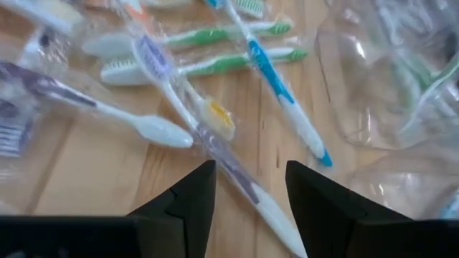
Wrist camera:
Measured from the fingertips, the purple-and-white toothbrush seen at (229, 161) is 2 inches away.
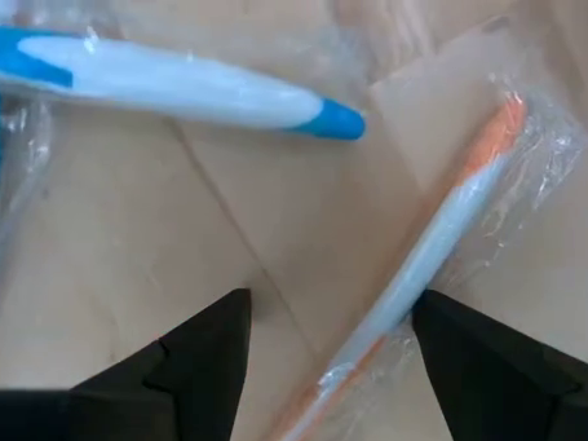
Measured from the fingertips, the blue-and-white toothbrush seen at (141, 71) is 3 inches away.
